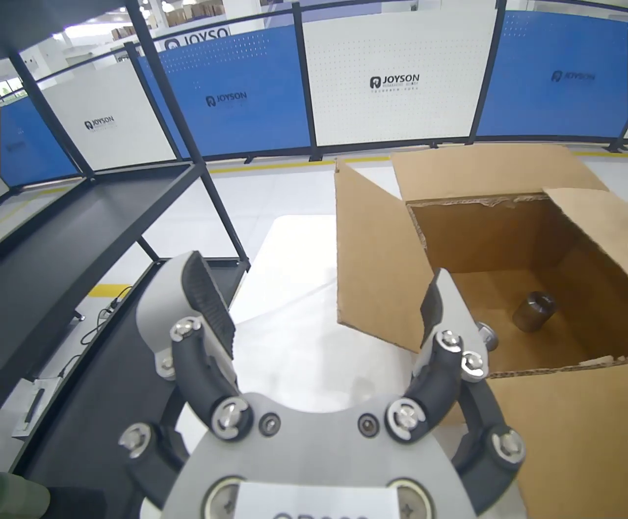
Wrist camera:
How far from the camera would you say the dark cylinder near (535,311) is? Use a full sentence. The distance from the camera to the dark cylinder near (535,311) is 303 mm.
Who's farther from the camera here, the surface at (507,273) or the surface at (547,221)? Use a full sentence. Of the surface at (507,273) and the surface at (547,221), the one farther from the camera is the surface at (507,273).
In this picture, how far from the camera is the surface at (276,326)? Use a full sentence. The distance from the camera to the surface at (276,326) is 393 mm.
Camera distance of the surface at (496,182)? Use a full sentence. The picture puts the surface at (496,182) at a depth of 328 mm.
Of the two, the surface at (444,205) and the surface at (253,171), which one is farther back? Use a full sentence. For the surface at (444,205) versus the surface at (253,171), the deeper object is the surface at (253,171).
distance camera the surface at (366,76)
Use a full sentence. The depth of the surface at (366,76) is 1859 mm.
